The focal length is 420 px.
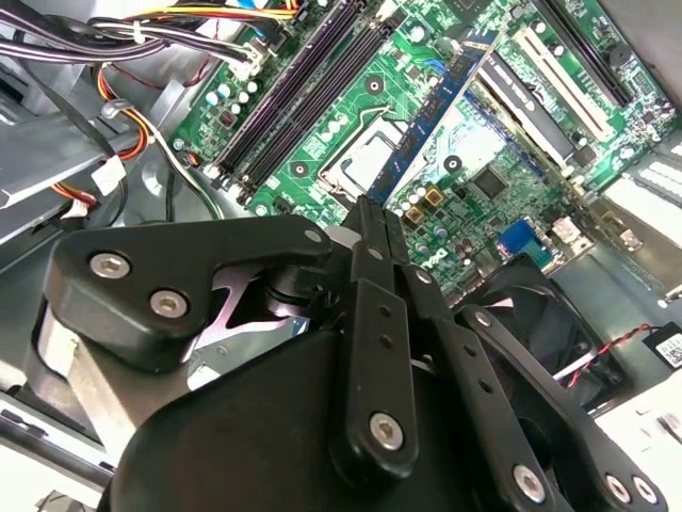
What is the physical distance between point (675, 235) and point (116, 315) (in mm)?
272

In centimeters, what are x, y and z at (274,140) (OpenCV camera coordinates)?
(-4.4, -7.5, 28.3)

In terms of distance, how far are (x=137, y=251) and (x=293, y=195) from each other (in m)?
0.23

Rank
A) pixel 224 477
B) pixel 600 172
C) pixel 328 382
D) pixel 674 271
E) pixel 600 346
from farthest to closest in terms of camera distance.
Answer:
pixel 600 172 > pixel 674 271 > pixel 600 346 > pixel 328 382 > pixel 224 477

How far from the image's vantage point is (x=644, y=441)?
0.18 metres

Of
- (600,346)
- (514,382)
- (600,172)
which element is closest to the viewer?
(514,382)

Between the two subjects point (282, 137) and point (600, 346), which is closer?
point (600, 346)

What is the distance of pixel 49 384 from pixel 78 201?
20.8cm

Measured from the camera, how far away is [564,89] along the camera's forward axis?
25.5 cm

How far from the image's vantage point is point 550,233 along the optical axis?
0.29 metres

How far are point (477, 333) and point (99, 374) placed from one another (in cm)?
9.0

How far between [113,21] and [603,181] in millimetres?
316

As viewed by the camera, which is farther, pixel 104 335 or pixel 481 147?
pixel 481 147

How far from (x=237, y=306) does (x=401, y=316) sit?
0.140ft

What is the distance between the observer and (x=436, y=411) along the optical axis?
0.08 metres

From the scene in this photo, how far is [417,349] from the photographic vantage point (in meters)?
0.10

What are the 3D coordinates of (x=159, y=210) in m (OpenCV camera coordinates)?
(-0.142, -0.033, 0.330)

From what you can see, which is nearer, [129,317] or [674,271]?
[129,317]

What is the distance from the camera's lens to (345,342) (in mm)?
84

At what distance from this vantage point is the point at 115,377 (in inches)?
2.74

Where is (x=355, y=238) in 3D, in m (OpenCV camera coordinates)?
(0.005, -0.005, 0.138)

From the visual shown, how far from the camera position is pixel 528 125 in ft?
0.69

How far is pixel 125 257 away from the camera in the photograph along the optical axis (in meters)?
0.08
